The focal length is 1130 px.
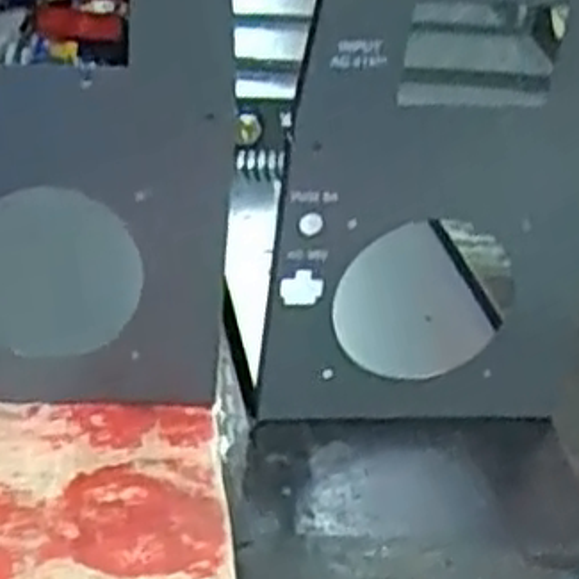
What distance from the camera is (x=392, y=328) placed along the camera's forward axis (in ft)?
2.403

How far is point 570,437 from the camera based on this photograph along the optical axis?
2.496 feet

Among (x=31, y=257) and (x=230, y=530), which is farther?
(x=31, y=257)

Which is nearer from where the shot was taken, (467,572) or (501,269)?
(467,572)

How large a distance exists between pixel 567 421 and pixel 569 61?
244 millimetres

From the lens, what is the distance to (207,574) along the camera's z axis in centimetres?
58.3

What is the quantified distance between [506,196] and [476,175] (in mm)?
25

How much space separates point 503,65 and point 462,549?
0.891 ft

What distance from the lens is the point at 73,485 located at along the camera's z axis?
0.639m

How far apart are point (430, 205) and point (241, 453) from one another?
19.2 centimetres

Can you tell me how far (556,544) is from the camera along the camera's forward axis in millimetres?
666

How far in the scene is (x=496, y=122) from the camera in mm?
670

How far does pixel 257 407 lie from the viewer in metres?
0.743

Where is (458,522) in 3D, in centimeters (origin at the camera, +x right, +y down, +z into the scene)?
(10.0, 13.9, 67.4)

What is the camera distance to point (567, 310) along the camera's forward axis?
74.3 cm

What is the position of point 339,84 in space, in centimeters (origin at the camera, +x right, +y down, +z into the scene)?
(2.6, -11.1, 63.8)

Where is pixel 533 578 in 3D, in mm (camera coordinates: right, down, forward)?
(135, 161, 633)

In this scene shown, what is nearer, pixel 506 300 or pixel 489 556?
pixel 489 556

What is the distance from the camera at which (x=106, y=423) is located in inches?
27.48

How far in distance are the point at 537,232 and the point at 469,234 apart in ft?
0.140

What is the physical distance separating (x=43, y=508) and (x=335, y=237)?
0.236m
